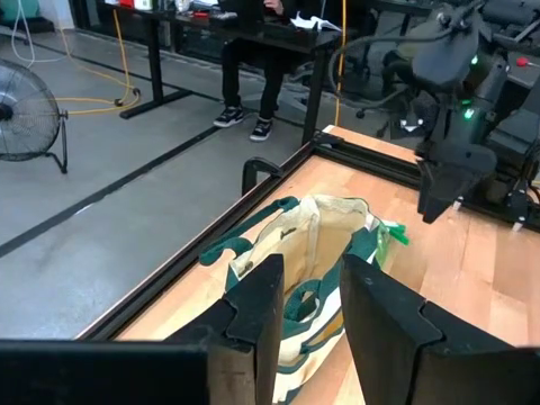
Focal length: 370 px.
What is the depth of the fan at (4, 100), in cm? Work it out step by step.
Physical span ≈ 53.8 cm
Opposite edges: (4, 160), (5, 61)
Span in the image = sqrt((5 - 4)^2 + (160 - 61)^2) = 99 px
Distance = focal length * physical span / span in the image = 370 * 53.8 / 99 = 201.1 cm
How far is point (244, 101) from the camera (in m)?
3.27
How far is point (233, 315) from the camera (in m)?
0.07
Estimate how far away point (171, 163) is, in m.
2.38
